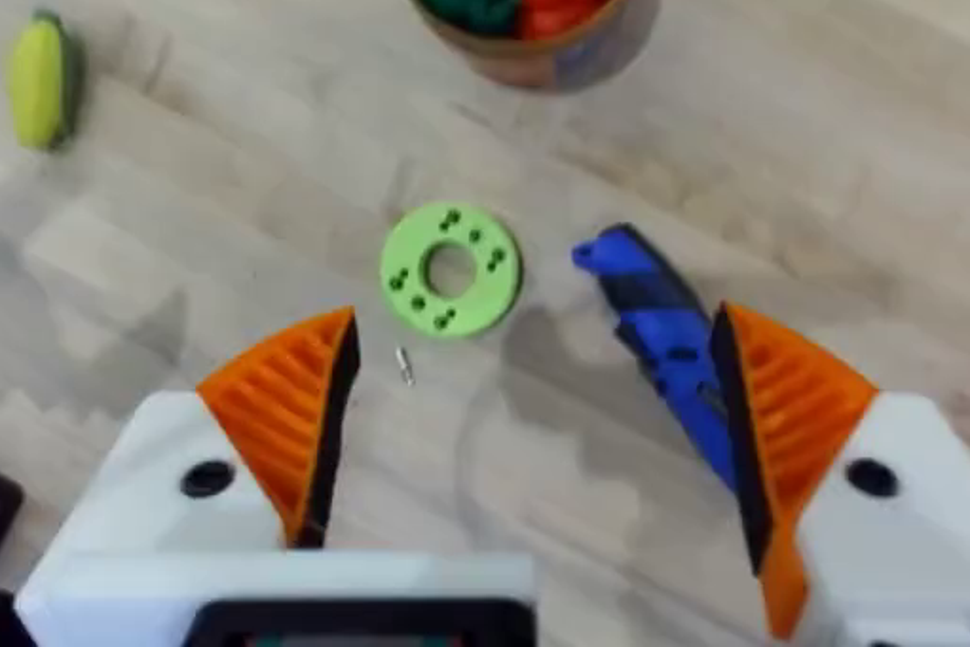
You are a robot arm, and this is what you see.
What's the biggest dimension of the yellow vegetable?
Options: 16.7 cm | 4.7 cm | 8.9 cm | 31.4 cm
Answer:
8.9 cm
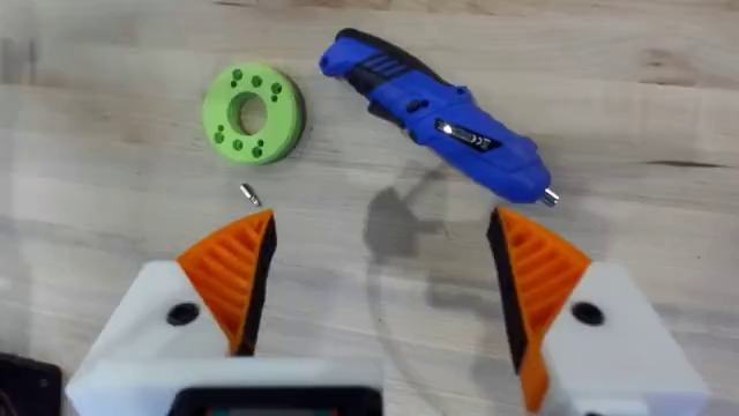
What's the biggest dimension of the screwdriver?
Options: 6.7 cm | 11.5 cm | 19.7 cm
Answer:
19.7 cm
